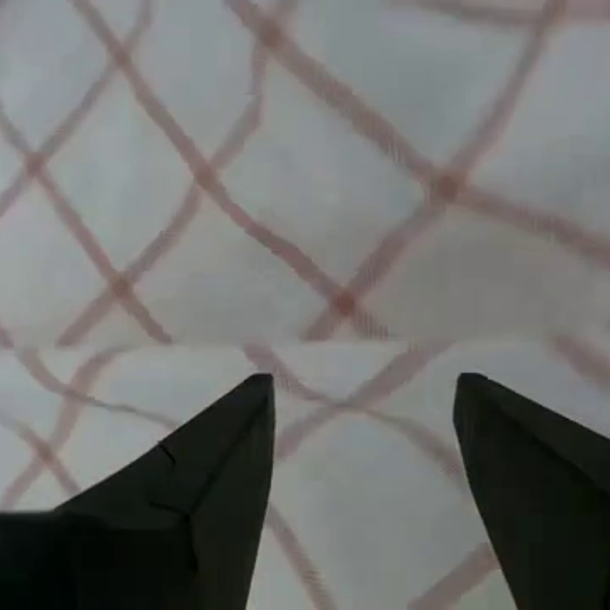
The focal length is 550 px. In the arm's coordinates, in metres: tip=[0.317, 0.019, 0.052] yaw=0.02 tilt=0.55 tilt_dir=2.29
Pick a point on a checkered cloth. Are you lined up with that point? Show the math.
Checkered cloth: pixel (377, 195)
Spot straight below the gripper: (431, 381)
Error right in the picture ≈ -0.015 m
Error up in the picture ≈ 0.056 m
Picture right, in the arm's axes = (cos(yaw), sin(yaw)) = (cos(0.02), sin(0.02)) = (1.000, 0.020)
Picture up, in the arm's axes = (-sin(yaw), cos(yaw)) = (-0.020, 1.000)
Move = error right * picture right + error up * picture up = -0.015 * (1.000, 0.020) + 0.056 * (-0.020, 1.000) = (-0.016, 0.056) m
Target = tip + move = (0.317, 0.019) + (-0.016, 0.056) = (0.301, 0.075) m
Length of the move = sqrt((-0.016)^2 + 0.056^2) = 0.058 m
Lined up (within 0.02 m)? 0.058 >= 0.02, so no
